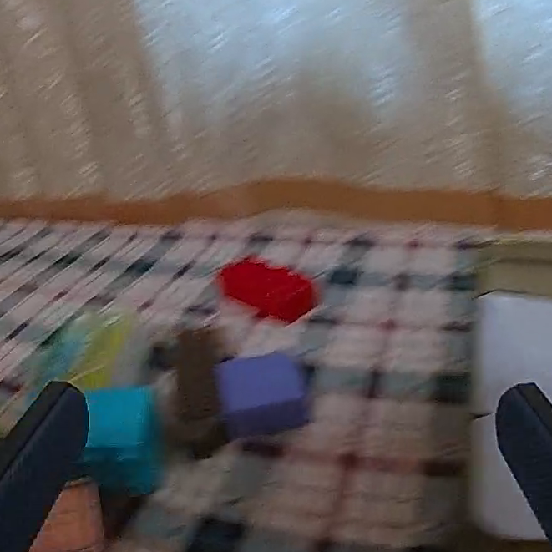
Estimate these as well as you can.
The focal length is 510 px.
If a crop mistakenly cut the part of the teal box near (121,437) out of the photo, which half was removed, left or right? left
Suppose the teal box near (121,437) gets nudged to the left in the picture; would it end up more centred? no
